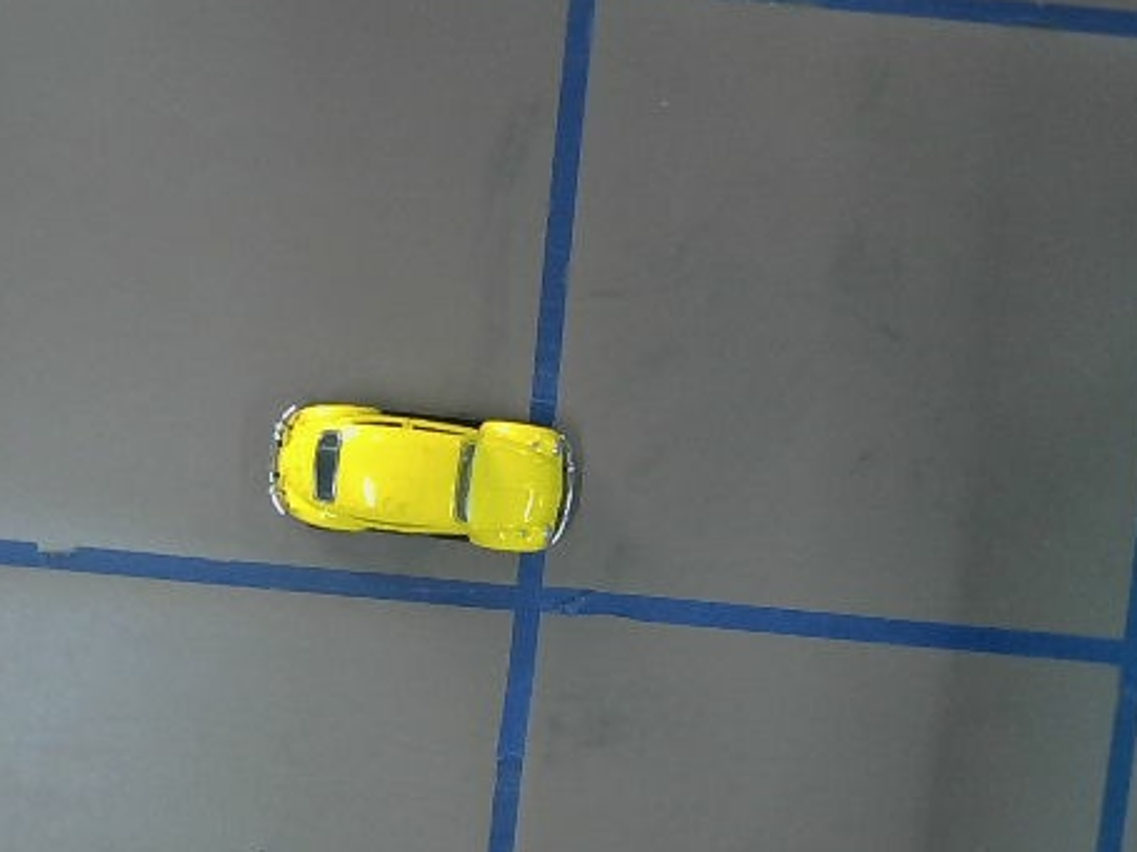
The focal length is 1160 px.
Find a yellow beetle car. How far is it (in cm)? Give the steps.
Pixel: (348, 465)
Edge pixels: (270, 461), (574, 493)
Apparent size = sqrt((574 - 270)^2 + (493 - 461)^2) = 306 px
Physical size: about 11.3 cm
Depth = focal length * physical size / apparent size = 1160 * 11.3 / 306 = 42.8 cm
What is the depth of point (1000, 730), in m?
0.454
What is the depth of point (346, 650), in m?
0.453
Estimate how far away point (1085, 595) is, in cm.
45.0
